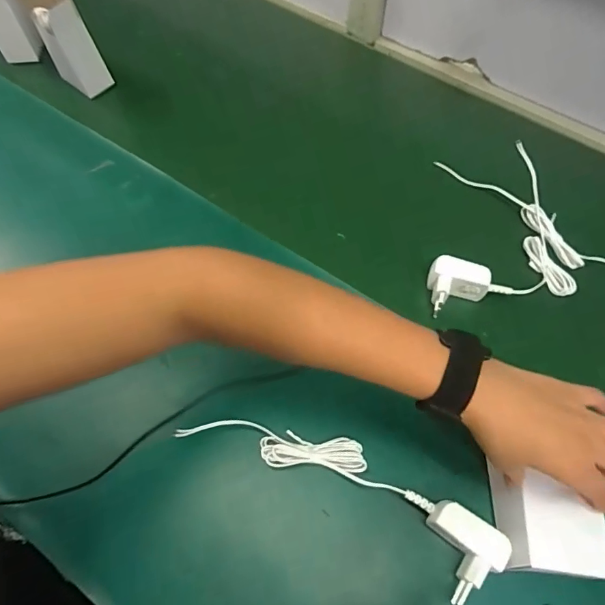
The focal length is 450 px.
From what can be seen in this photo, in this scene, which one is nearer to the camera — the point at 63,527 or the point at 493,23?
the point at 63,527

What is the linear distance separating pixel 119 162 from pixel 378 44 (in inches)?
17.36

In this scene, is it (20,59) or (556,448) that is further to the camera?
(20,59)

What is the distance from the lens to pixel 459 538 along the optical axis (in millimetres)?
334

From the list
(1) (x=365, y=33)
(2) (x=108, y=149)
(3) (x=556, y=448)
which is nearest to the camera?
(3) (x=556, y=448)

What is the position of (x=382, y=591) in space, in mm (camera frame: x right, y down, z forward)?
(65, 235, 363)

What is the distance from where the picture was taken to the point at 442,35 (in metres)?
0.666

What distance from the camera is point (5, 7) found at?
61.5cm

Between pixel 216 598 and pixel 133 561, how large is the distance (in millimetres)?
77

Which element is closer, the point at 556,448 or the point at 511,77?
the point at 556,448

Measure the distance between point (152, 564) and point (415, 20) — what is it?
29.96 inches

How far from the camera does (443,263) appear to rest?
462mm

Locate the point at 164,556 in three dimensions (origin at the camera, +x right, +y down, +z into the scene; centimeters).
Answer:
(-11.6, 21.6, 39.1)

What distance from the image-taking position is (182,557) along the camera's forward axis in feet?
1.290

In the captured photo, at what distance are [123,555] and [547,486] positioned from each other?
35.0 cm

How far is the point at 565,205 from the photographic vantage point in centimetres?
70.7

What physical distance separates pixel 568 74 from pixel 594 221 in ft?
0.751

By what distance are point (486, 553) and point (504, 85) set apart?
627 mm

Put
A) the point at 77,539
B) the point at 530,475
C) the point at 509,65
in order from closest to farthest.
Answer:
the point at 530,475
the point at 77,539
the point at 509,65

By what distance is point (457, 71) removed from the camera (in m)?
0.674

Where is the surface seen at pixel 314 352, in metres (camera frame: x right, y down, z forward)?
(0.009, 0.032, 0.291)

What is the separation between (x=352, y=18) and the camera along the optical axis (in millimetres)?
726

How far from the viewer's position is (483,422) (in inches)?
11.15
